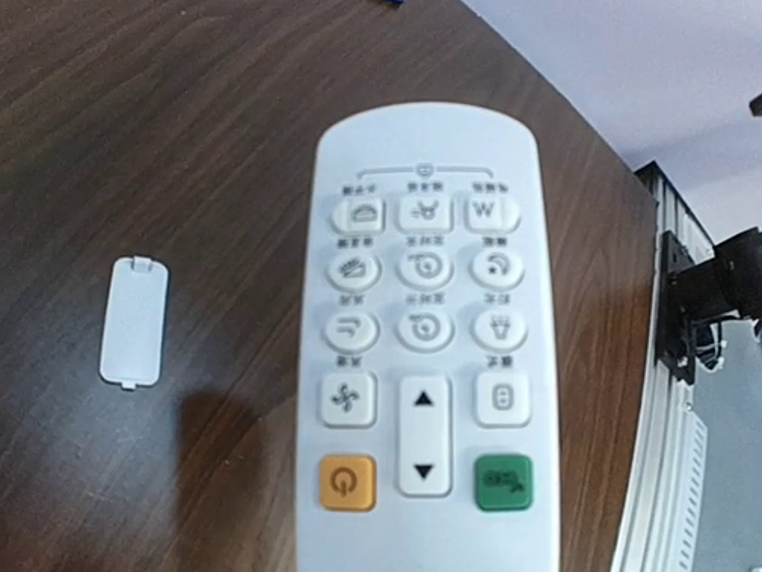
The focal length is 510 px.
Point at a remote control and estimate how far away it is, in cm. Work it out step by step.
Position in the image: (423, 382)
Endpoints: (298, 400), (556, 400)
Size in the image = 556 - 298 = 258 px
Real size ≈ 4.5 cm
Depth = focal length × real size / size in the image = 510 × 4.5 / 258 = 8.9 cm
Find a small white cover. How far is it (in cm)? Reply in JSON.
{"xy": [133, 320], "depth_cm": 21.0}
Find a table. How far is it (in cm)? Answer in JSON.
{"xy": [61, 110], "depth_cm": 21.0}
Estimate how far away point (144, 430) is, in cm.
20.2
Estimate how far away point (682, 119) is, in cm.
55.5
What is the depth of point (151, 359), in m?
0.21
